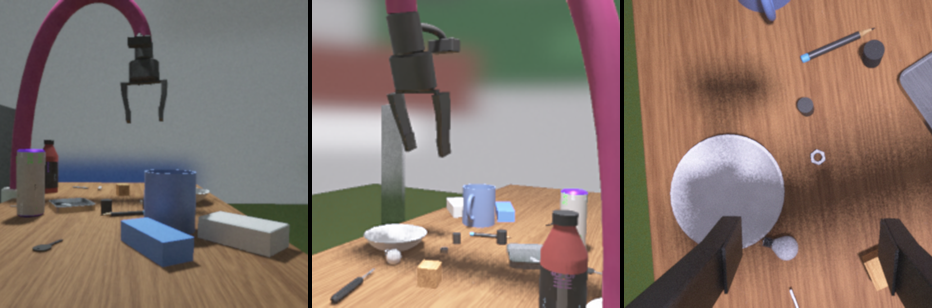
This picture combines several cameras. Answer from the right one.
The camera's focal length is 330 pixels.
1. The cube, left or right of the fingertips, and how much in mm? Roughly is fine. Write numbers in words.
sixty-eight millimetres right
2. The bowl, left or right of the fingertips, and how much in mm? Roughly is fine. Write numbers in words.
one hundred three millimetres left
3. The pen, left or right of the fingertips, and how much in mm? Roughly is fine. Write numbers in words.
twenty-eight millimetres right
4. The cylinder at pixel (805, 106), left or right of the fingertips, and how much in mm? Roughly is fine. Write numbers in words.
seven millimetres left
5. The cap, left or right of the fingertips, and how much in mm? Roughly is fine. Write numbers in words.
seventy-one millimetres right
